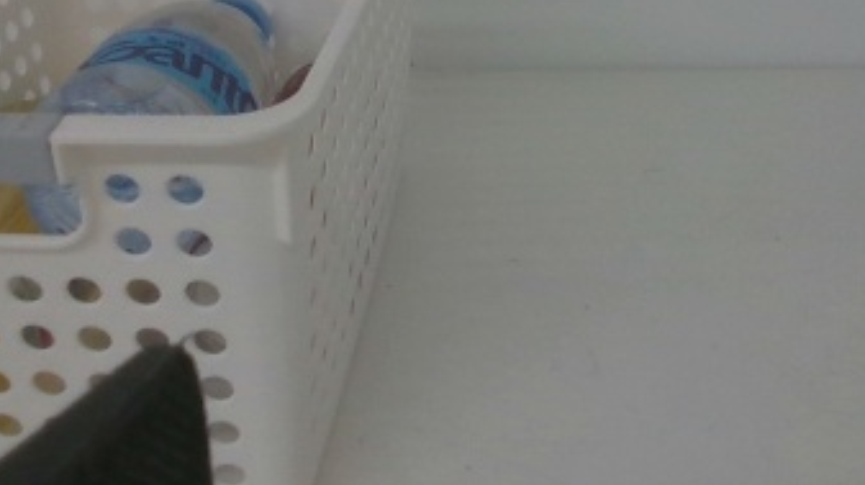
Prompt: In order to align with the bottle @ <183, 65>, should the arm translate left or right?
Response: left

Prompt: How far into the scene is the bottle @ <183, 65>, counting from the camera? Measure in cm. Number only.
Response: 38.5

